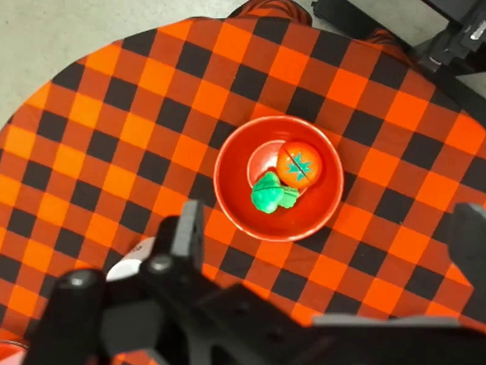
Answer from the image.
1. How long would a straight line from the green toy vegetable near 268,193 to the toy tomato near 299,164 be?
5.5 cm.
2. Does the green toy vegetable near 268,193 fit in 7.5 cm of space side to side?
Yep.
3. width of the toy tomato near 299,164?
5.7 cm.
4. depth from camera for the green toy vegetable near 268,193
57.9 cm.
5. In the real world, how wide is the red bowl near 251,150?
16.2 cm.
